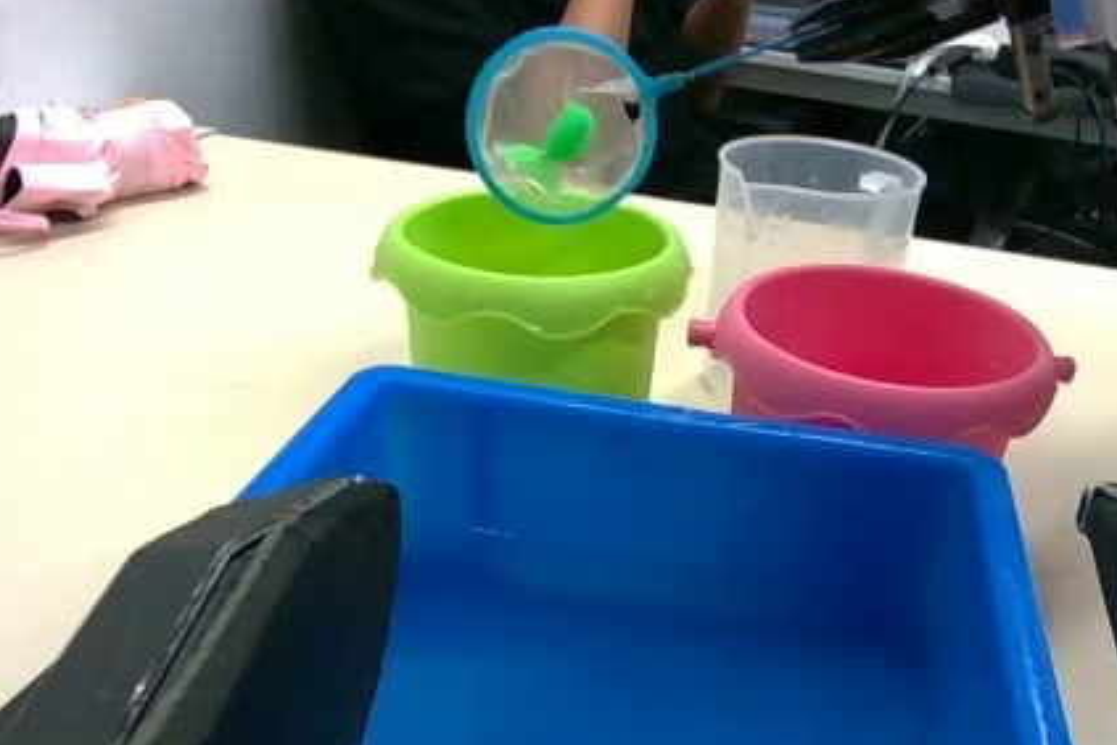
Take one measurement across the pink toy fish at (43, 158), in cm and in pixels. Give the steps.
Actual size ~ 6.4 cm
Edge pixels: (31, 110), (58, 217)
Size in pixels = sqrt((58 - 31)**2 + (217 - 110)**2) = 110 px
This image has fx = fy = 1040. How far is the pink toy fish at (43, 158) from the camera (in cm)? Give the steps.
Distance from the camera = focal length * actual size / size in pixels = 1040 * 6.4 / 110 = 60.5 cm
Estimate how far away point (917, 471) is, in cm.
30.5
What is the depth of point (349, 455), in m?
0.295
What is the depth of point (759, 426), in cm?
31.1
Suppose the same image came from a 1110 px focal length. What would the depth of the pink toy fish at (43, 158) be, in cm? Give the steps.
Distance from the camera = focal length * actual size / size in pixels = 1110 * 6.4 / 110 = 64.6 cm
